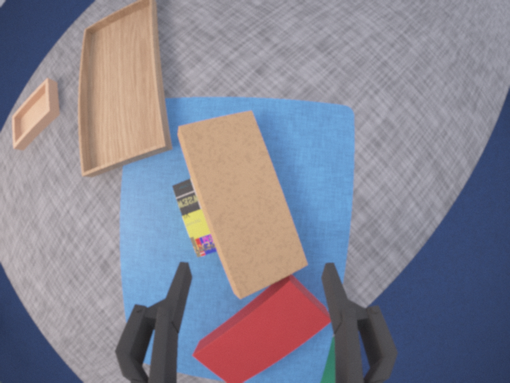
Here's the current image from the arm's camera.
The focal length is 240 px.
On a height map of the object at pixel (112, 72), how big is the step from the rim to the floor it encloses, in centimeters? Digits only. 1.7
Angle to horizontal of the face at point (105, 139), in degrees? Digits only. 0
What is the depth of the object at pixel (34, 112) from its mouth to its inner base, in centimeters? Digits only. 1.6
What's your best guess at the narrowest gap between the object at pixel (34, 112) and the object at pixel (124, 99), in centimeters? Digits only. 6.4
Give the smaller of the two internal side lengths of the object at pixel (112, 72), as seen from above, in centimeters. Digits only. 11.6
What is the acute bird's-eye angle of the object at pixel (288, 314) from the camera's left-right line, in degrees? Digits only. 44
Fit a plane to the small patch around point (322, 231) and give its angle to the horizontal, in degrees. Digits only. 0
